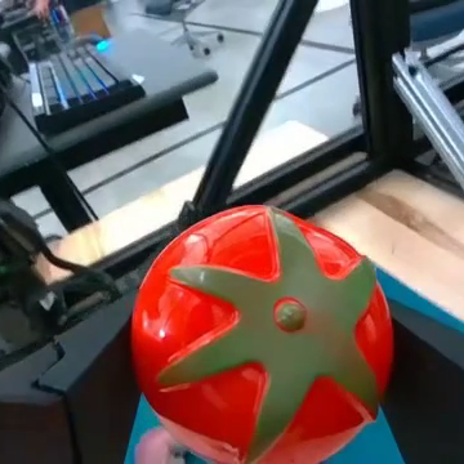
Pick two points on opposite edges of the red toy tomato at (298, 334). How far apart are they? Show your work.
Real span ≈ 5.2 cm
Endpoints: (132, 334), (393, 334)
Span in pixels = 393 - 132 = 261 px
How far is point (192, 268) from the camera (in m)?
0.081
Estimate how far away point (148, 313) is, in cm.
8.2
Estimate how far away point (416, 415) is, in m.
0.080
